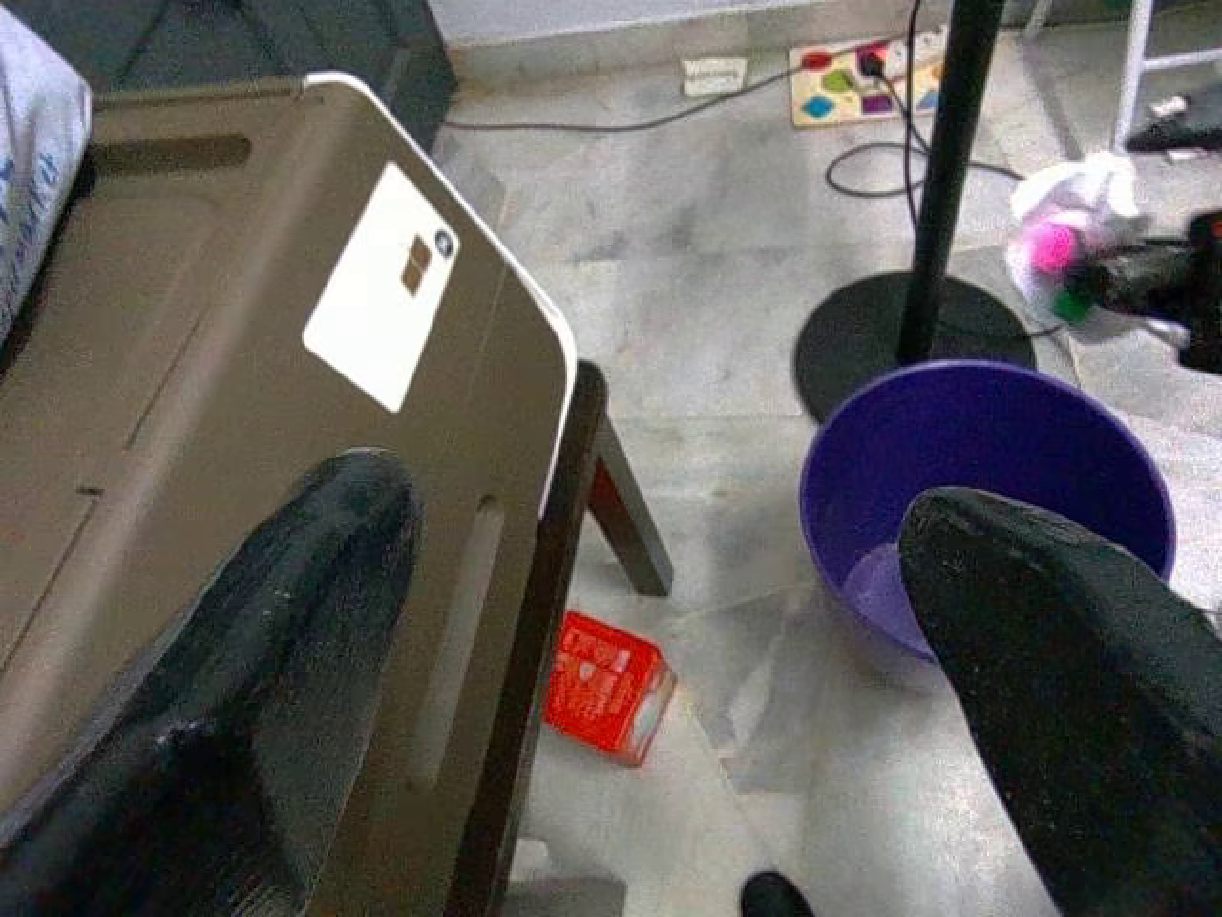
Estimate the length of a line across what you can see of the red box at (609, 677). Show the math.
True span: about 11.3 cm
Endpoints: (583, 744), (627, 633)
Span in the image = sqrt((627 - 583)^2 + (744 - 633)^2) = 119 px
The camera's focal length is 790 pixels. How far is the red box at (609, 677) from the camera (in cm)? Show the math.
Distance = focal length * true span / span in the image = 790 * 11.3 / 119 = 75.0 cm
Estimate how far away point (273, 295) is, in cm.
27.6
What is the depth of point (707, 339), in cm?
105.6
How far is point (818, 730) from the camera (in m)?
0.808
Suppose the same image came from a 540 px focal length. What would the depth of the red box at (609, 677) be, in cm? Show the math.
Distance = focal length * true span / span in the image = 540 * 11.3 / 119 = 51.3 cm
